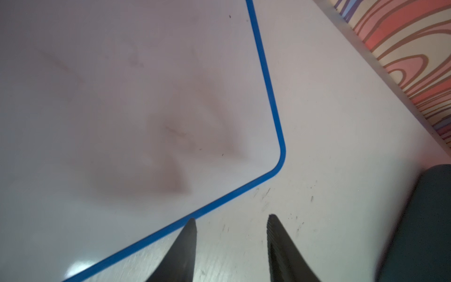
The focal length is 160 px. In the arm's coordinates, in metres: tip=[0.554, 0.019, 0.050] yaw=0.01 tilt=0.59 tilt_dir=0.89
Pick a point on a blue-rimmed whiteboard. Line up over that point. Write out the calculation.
Blue-rimmed whiteboard: at (140, 121)
Going straight down, the gripper lands at: (211, 208)
Offset right in the image: about -0.047 m
Offset up in the image: about 0.060 m
Image right, in the arm's axes = (cos(yaw), sin(yaw)) = (cos(0.01), sin(0.01)) = (1.000, 0.010)
Image up, in the arm's axes = (-sin(yaw), cos(yaw)) = (-0.010, 1.000)
Move = offset right * image right + offset up * image up = -0.047 * (1.000, 0.010) + 0.060 * (-0.010, 1.000) = (-0.048, 0.060) m
Target = tip + move = (0.554, 0.019) + (-0.048, 0.060) = (0.506, 0.079) m
Length of the move = sqrt((-0.048)^2 + 0.060^2) = 0.077 m
Lined up to begin with (within 0.02 m)? 0.077 >= 0.02, so no
